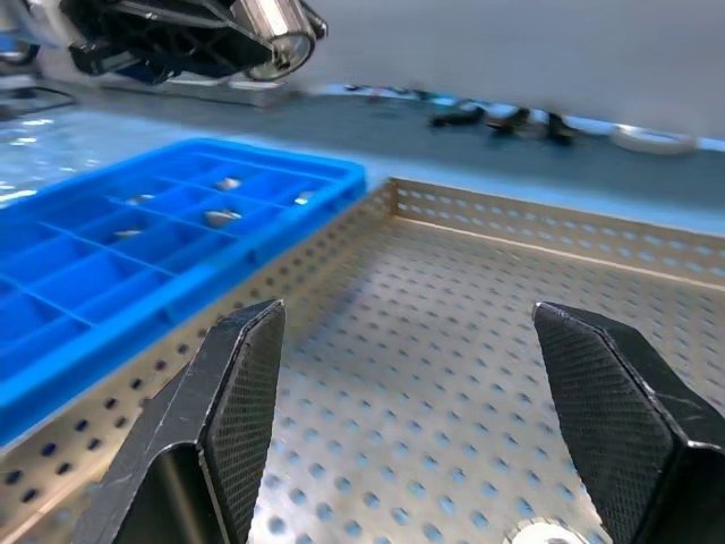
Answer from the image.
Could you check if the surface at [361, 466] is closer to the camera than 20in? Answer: Yes.
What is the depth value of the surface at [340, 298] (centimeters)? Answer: 32.4cm.
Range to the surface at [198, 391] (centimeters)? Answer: 6.6cm.
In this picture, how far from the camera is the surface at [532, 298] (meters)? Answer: 0.305m.
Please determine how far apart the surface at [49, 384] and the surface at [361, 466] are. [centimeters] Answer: 14.9cm.
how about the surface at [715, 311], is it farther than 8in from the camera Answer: Yes.
